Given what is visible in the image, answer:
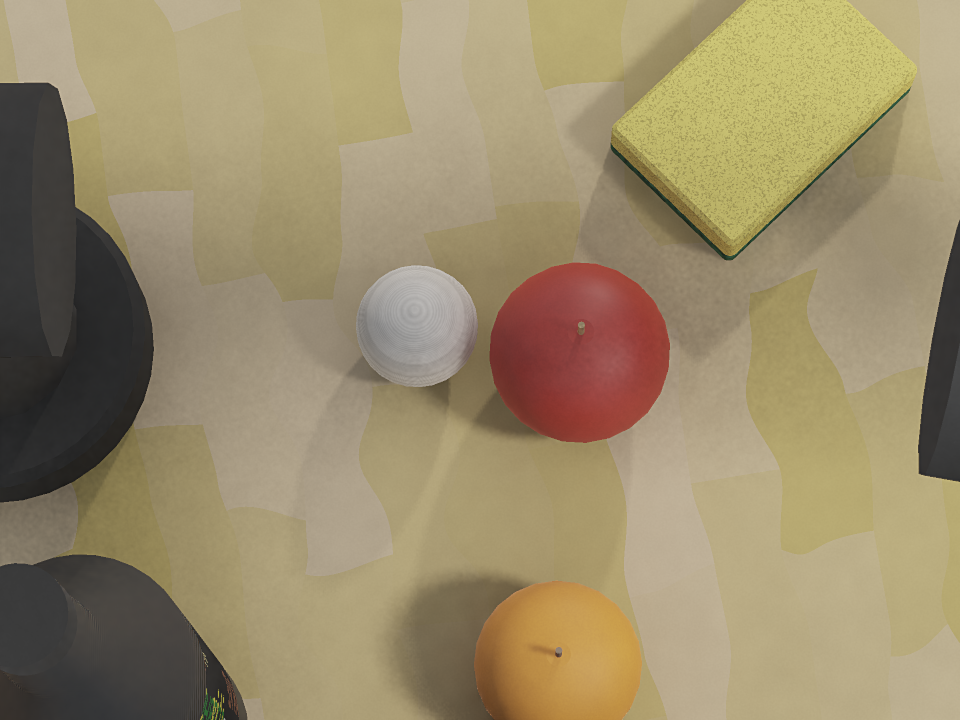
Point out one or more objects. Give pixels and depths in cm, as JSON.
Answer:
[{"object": "sponge", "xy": [760, 114], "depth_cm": 114.3}]

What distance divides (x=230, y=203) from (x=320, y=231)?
0.126 feet

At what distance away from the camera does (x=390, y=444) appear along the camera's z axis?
3.735ft

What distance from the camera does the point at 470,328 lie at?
3.655ft

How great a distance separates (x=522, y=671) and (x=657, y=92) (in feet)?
0.800

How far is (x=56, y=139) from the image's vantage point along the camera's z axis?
0.978m

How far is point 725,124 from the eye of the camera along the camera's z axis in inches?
44.98

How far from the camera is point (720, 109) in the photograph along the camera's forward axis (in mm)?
1144

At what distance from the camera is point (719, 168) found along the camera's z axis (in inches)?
44.81

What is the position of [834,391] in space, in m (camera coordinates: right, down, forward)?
(0.140, 0.012, 1.141)

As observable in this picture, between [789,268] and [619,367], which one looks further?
[789,268]

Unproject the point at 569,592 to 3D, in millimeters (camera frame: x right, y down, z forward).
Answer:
(33, 87, 1074)

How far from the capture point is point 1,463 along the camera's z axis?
110.3 centimetres

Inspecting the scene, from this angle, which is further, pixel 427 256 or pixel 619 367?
pixel 427 256

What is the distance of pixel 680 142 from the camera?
1.141 metres

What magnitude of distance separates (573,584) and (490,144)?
0.194 m

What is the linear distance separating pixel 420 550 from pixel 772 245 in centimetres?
18.7
